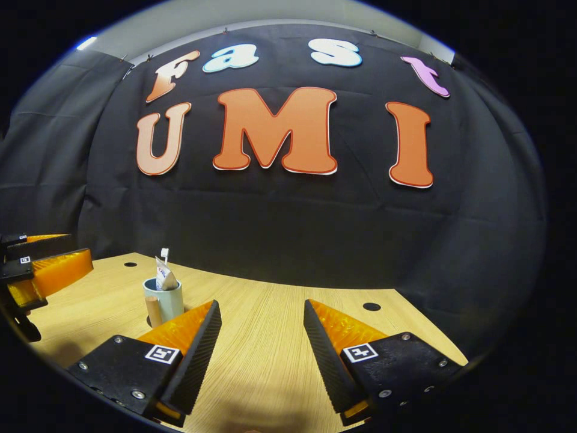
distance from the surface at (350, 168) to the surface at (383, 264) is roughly 32.7 cm
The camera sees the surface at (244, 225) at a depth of 54.2 cm.
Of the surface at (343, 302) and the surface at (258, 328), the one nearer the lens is the surface at (258, 328).
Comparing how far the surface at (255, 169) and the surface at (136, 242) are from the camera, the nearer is the surface at (255, 169).
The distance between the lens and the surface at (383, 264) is 51.0 cm.
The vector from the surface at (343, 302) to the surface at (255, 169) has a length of 45.8 cm.
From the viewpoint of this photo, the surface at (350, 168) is 48.0 cm away.
